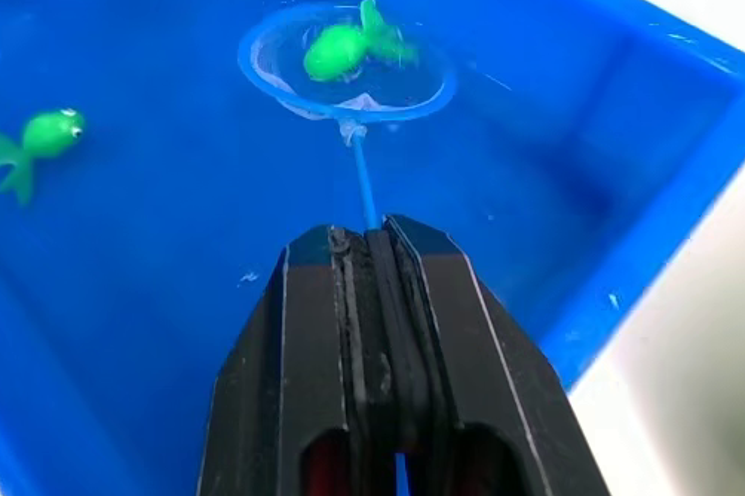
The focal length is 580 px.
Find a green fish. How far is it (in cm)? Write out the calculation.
Location: (342, 51)
Endpoints: (324, 81), (394, 26)
Size in pixels = √((394 - 324)² + (81 - 26)²) = 89 px
True size ≈ 3.2 cm
Depth = focal length × true size / size in pixels = 580 × 3.2 / 89 = 20.9 cm
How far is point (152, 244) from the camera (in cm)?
18.5
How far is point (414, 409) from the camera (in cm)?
5.9
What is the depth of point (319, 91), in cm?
19.9
